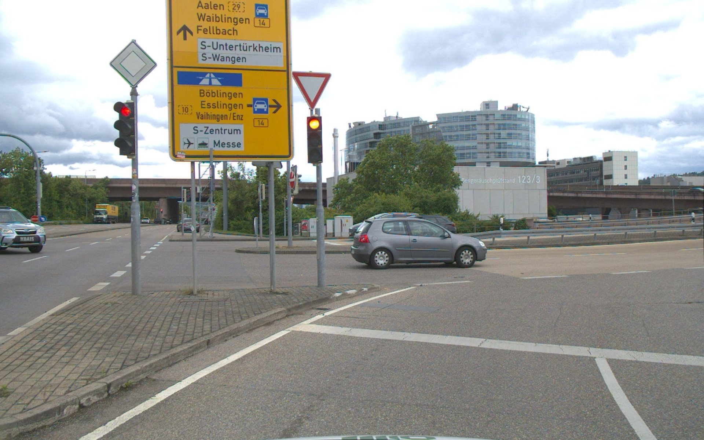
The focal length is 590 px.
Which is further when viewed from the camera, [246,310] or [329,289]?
[329,289]

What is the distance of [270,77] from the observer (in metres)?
11.1

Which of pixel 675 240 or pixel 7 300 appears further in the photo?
pixel 675 240

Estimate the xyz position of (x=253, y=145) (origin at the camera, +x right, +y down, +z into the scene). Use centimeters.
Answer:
(-194, -126, 1101)

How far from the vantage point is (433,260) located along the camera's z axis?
1755 cm

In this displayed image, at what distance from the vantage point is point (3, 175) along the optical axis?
79919 millimetres

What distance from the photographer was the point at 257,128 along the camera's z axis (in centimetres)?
1102

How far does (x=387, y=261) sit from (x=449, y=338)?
32.6ft

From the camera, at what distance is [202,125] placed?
35.5 feet

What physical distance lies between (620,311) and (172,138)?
8.14 meters

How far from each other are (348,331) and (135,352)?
2760 millimetres

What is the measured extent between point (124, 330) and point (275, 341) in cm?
184

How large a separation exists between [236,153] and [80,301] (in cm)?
379

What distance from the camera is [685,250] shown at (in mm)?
23948

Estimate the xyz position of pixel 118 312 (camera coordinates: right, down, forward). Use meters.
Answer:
(-3.39, 1.30, 8.38)

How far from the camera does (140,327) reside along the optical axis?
289 inches

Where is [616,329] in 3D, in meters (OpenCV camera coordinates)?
(3.53, 1.47, 8.06)

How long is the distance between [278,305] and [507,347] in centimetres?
371

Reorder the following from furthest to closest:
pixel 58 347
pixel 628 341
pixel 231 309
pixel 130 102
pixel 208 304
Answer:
pixel 130 102 → pixel 208 304 → pixel 231 309 → pixel 628 341 → pixel 58 347

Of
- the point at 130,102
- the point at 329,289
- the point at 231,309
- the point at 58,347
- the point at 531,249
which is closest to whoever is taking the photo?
the point at 58,347

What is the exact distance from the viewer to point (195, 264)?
19.2 metres

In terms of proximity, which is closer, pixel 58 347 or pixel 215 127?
pixel 58 347

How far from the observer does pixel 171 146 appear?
1072 cm
